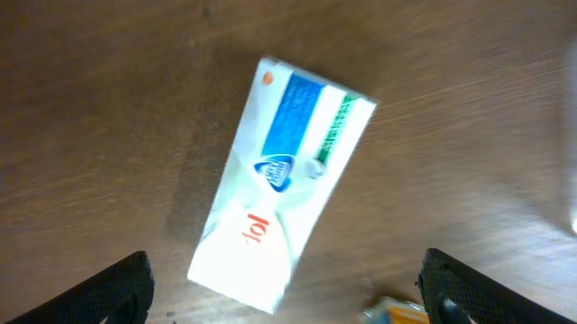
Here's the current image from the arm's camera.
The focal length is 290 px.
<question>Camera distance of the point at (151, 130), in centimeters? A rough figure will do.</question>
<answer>approximately 17 centimeters</answer>
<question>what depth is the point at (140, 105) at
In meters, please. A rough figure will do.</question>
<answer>approximately 0.16 meters</answer>
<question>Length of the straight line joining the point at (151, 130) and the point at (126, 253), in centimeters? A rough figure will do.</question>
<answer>approximately 9 centimeters</answer>
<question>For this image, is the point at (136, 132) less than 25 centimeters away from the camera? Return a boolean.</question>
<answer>true</answer>
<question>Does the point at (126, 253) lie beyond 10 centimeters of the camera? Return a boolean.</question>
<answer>true</answer>
